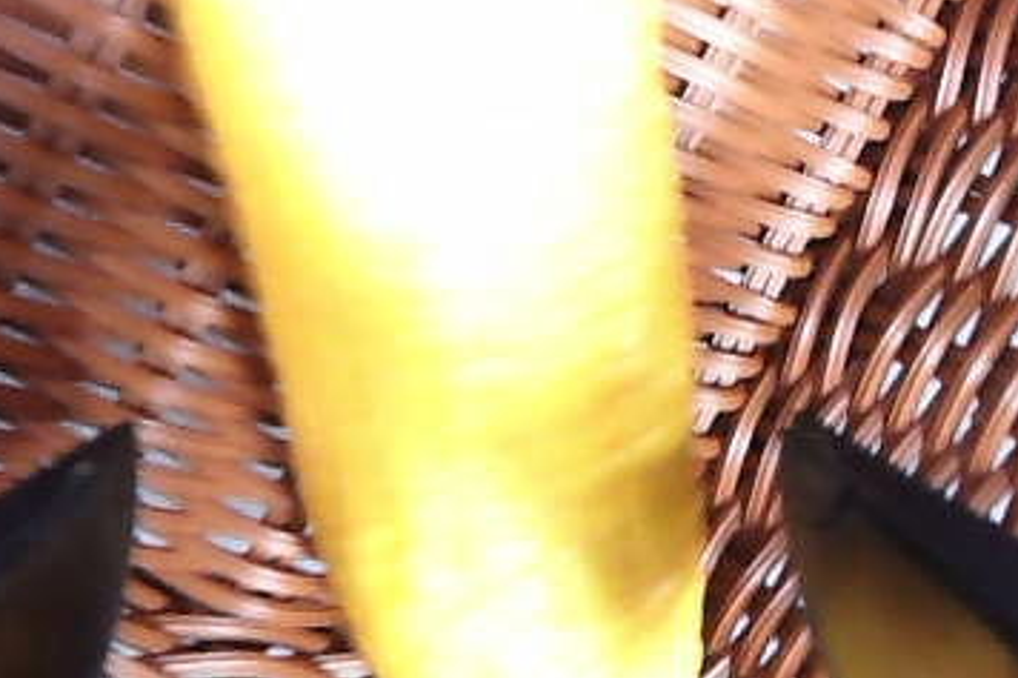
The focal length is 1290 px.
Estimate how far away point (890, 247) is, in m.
0.191
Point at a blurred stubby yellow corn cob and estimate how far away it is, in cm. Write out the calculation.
Pixel: (444, 224)
Opposite edges: (251, 276), (673, 159)
Size in the image = sqrt((673 - 251)^2 + (276 - 159)^2) = 438 px
True size: about 4.9 cm
Depth = focal length * true size / size in the image = 1290 * 4.9 / 438 = 14.4 cm
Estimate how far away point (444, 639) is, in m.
0.149
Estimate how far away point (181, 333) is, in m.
0.173
